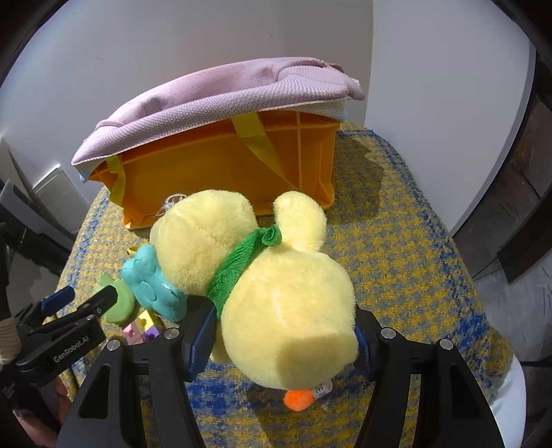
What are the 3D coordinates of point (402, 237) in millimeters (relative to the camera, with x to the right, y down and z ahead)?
(136, 4, 212)

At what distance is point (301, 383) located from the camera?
0.07 m

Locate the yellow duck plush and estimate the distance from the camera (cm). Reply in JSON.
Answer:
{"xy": [276, 289], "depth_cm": 7.9}

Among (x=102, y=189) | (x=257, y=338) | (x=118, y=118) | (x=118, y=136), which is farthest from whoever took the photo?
(x=102, y=189)

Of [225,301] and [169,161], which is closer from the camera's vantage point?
[225,301]

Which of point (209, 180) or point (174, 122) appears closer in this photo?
point (174, 122)

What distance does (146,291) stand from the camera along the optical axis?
0.537 feet

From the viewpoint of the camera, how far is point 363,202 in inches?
9.66

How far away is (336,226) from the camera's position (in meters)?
0.23

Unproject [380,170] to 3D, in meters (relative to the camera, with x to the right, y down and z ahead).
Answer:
(0.145, -0.092, 0.278)

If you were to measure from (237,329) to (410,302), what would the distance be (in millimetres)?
172

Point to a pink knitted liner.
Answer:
(221, 93)

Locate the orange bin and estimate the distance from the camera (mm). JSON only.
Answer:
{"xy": [224, 169], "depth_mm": 202}

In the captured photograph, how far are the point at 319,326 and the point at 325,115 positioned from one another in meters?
0.15

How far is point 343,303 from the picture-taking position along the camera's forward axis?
8.1 centimetres

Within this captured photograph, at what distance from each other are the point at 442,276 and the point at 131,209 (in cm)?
38.3

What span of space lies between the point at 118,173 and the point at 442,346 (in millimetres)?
291

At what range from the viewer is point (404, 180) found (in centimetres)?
26.4

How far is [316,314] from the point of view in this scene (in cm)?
7.4

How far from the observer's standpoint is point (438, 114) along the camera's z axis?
0.620 ft
